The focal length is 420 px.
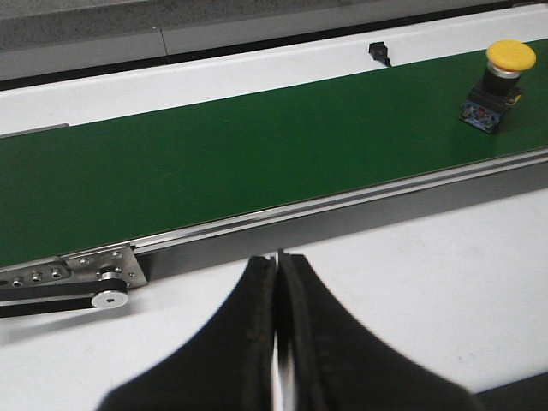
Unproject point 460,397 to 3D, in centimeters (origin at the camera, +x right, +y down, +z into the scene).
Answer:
(2.5, 2.9, 5.7)

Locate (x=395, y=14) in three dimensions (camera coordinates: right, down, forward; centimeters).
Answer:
(17.7, -25.3, 62.2)

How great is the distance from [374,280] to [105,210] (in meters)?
0.242

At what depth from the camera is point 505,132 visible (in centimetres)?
39.3

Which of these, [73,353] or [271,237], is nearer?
[73,353]

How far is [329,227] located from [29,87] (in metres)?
0.442

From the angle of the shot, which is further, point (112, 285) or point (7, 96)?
point (7, 96)

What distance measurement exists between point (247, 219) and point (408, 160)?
15.3 centimetres

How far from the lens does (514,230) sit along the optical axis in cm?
40.9

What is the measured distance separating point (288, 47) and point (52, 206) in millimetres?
395

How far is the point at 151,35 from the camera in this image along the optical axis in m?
0.556

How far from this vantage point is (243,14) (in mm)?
561

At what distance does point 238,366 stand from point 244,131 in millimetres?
351

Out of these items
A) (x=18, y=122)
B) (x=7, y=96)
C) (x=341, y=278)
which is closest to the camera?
(x=341, y=278)

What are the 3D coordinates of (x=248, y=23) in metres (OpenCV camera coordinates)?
(-0.035, -0.222, 0.576)

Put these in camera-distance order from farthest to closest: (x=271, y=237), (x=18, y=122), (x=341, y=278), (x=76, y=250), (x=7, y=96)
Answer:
(x=7, y=96) → (x=18, y=122) → (x=271, y=237) → (x=341, y=278) → (x=76, y=250)

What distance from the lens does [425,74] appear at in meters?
0.450

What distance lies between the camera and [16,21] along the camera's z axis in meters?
0.498

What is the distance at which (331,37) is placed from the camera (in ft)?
2.054

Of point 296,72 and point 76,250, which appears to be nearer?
point 76,250

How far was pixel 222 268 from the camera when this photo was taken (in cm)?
39.4

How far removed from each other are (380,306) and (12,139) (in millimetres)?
377

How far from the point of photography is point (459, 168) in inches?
14.69
